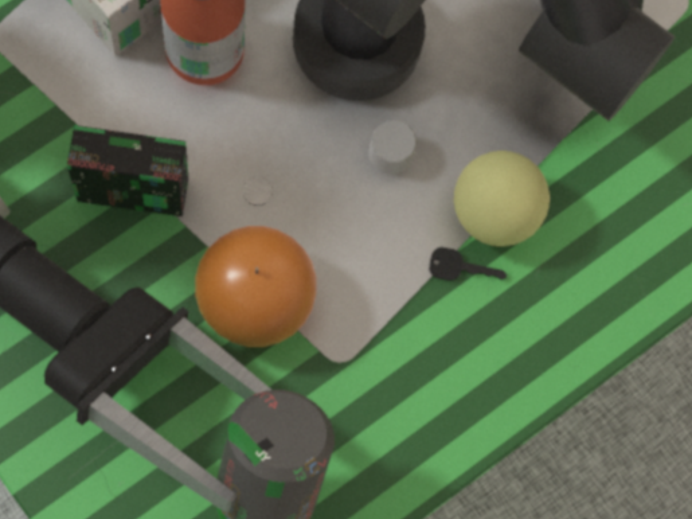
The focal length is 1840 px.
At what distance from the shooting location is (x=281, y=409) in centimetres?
114.8

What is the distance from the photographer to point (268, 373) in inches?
50.41

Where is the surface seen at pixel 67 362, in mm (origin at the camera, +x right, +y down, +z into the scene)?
(-178, 66, 1183)

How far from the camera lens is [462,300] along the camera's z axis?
130.2 centimetres

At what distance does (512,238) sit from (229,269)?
0.655ft

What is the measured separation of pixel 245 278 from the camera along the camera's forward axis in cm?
121.6

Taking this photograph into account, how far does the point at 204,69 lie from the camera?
1.29 meters

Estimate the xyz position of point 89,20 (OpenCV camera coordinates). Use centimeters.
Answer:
(-18.3, -17.0, 131.7)

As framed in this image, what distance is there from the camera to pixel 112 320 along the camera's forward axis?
120.7 centimetres

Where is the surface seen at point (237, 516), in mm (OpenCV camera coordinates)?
(-69, 163, 1172)

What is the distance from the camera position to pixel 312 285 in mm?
1239

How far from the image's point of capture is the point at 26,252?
122.0 cm

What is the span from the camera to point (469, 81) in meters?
1.34
